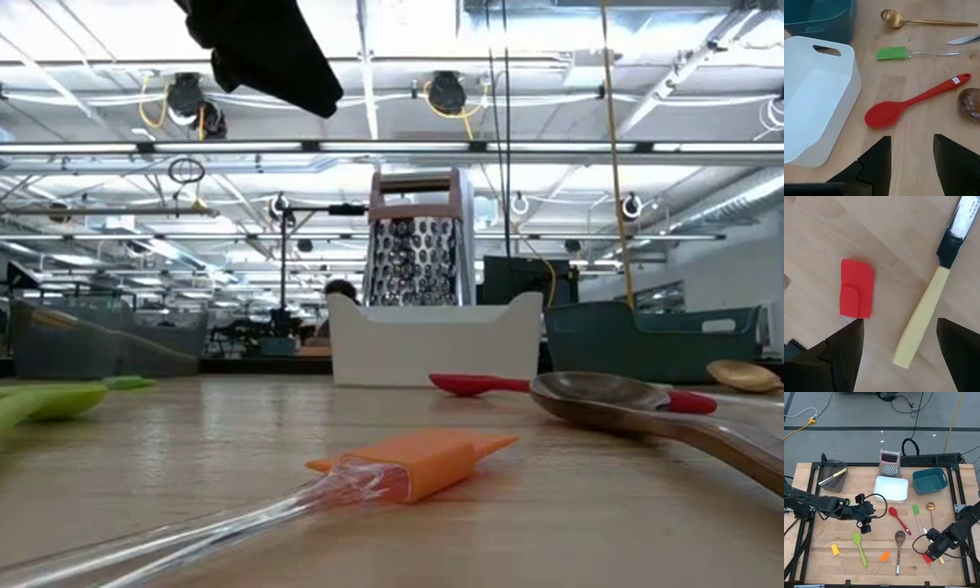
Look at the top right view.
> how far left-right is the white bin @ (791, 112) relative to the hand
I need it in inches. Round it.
8 inches to the left
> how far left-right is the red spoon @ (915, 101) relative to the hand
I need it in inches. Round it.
1 inch to the right
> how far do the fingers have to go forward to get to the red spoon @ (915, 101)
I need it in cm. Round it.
21 centimetres
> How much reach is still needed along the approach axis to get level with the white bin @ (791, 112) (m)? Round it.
0.23 metres
